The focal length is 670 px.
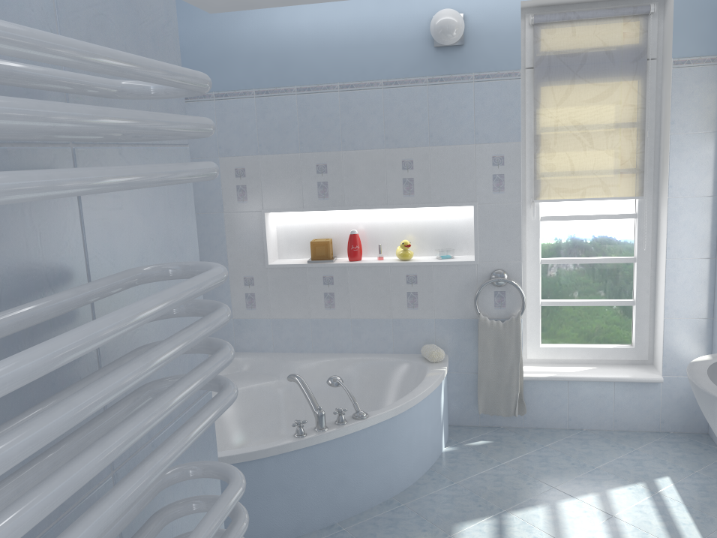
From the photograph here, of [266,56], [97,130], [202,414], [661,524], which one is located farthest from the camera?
[266,56]

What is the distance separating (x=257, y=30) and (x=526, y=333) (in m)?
2.39

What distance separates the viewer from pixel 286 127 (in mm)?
3899

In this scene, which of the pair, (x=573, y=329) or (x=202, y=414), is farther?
(x=573, y=329)

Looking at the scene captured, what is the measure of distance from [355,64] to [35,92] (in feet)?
11.0

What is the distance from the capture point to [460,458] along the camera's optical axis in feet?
11.8

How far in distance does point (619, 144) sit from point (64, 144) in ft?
11.8

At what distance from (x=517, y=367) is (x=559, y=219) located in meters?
0.89

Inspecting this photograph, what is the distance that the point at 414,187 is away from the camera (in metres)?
3.82

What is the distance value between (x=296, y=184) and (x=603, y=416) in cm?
224

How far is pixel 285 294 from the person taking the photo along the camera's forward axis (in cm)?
408

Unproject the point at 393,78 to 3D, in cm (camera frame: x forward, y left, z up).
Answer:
(373, -20, 107)

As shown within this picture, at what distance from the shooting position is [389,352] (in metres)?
4.02

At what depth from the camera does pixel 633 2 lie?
362 cm

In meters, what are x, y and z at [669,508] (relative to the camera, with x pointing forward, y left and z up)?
(3.00, -1.41, -1.08)

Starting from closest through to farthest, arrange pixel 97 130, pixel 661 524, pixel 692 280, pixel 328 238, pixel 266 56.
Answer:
pixel 97 130
pixel 661 524
pixel 692 280
pixel 266 56
pixel 328 238

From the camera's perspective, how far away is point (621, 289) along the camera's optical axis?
389 cm

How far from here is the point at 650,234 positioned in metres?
3.79

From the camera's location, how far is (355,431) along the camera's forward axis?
3.01m

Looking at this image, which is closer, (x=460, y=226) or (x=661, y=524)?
(x=661, y=524)

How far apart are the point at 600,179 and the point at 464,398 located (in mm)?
1489

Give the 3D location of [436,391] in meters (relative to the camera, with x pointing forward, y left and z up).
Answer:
(3.54, -0.41, -0.65)

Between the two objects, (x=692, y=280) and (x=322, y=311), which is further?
(x=322, y=311)
